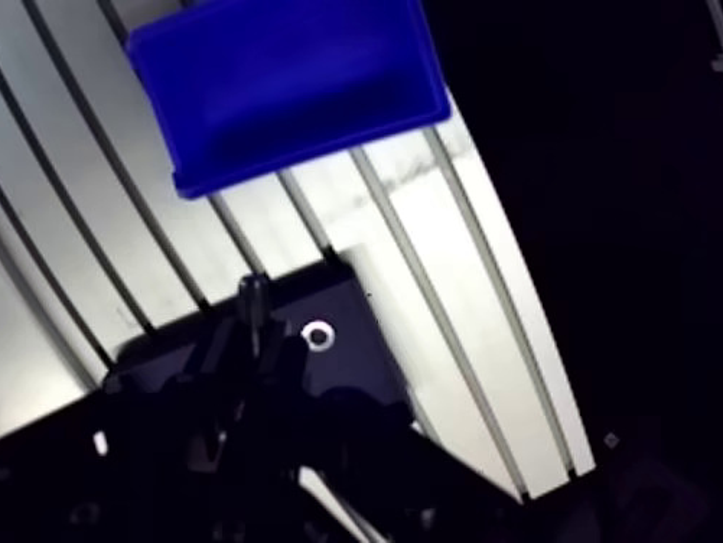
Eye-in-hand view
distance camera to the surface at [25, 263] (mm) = 376
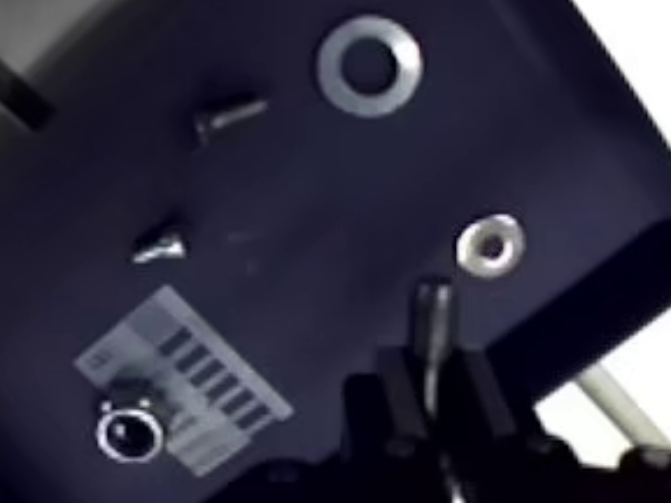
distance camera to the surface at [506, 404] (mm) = 156
